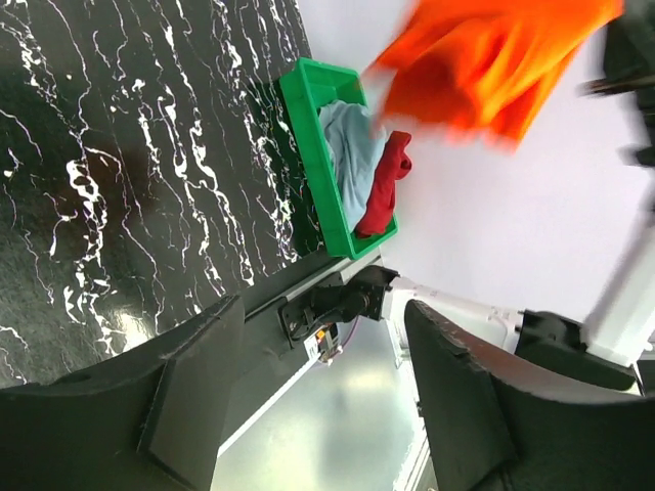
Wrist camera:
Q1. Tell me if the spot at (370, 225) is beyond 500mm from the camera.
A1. Yes.

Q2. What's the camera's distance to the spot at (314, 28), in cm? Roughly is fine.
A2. 87cm.

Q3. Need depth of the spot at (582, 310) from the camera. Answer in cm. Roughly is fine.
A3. 82cm.

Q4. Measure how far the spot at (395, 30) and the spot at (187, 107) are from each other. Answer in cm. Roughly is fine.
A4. 51cm.

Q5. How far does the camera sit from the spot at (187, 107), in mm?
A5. 536mm.

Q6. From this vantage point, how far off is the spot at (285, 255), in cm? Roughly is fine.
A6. 67cm.

